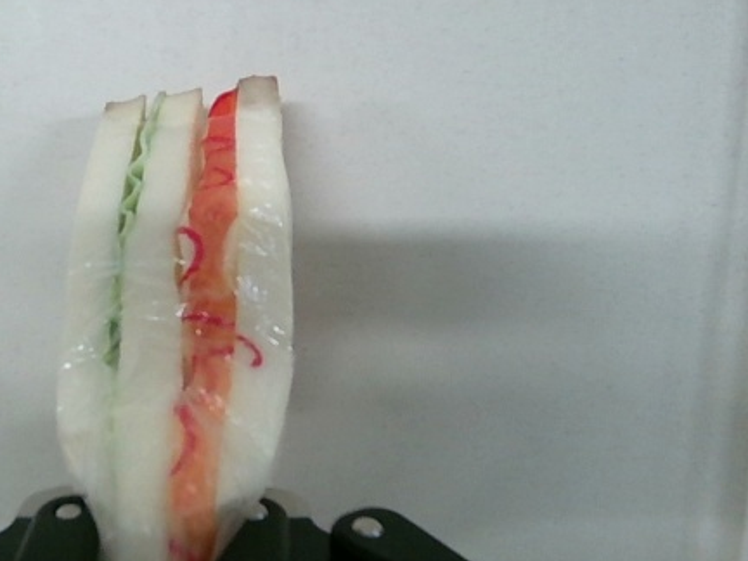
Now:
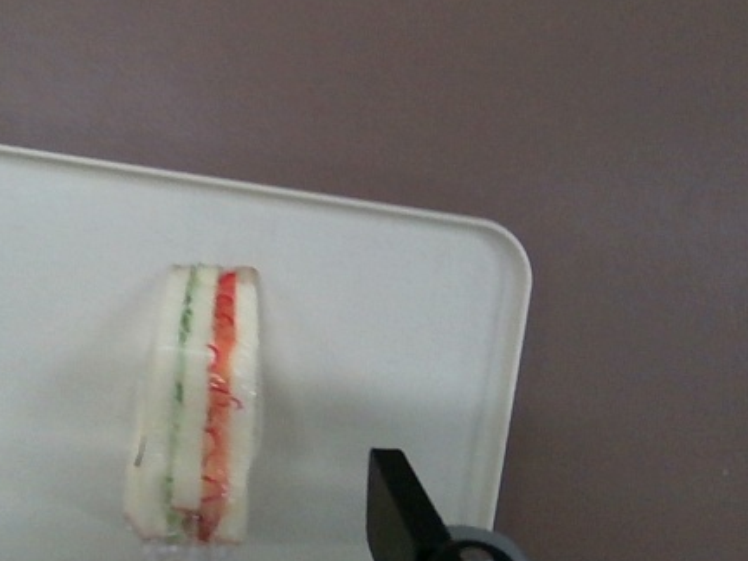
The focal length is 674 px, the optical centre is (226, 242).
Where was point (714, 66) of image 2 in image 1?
out of view
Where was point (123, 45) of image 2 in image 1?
out of view
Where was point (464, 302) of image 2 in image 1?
[681, 63]
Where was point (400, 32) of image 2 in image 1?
out of view
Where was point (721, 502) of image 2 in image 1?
out of view
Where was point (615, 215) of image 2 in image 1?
out of view
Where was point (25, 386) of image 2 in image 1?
out of view
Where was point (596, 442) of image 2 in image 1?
out of view
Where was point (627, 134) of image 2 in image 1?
out of view
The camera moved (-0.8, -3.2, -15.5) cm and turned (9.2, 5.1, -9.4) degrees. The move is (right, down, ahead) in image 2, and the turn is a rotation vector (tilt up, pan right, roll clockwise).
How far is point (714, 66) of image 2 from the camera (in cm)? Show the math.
Match in image 1: out of view, so can't triangulate
Estimated depth ≈ 38.7 cm
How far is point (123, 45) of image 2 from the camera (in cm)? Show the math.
Match in image 1: out of view, so can't triangulate
Estimated depth ≈ 36.8 cm
